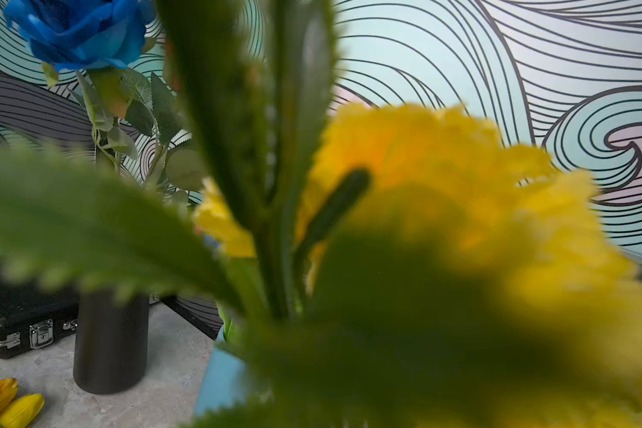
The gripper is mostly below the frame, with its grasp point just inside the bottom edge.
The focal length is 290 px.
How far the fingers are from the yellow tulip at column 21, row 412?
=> 44.6cm
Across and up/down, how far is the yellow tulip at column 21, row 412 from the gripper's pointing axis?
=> 33.7cm to the left, then 23.9cm down
